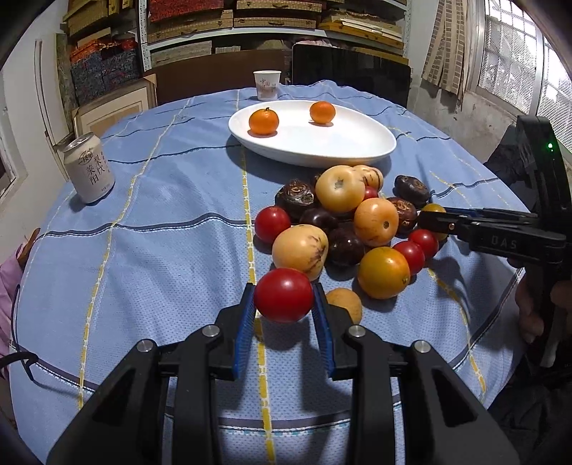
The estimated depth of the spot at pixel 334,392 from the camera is 104 mm.
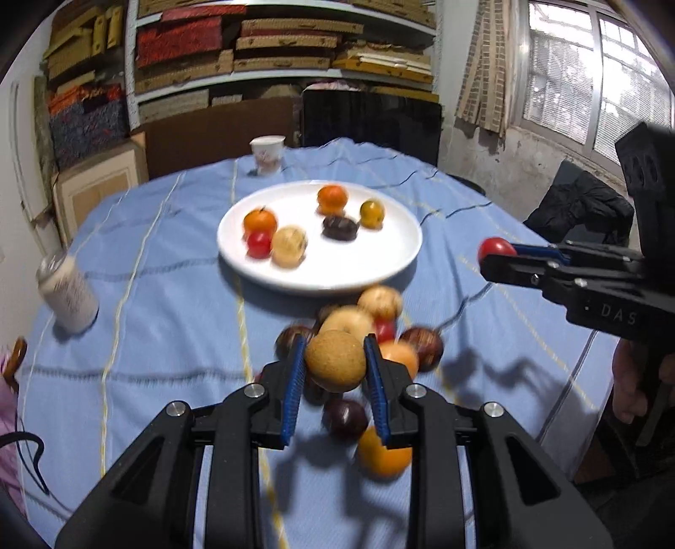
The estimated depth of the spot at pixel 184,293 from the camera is 259 mm.
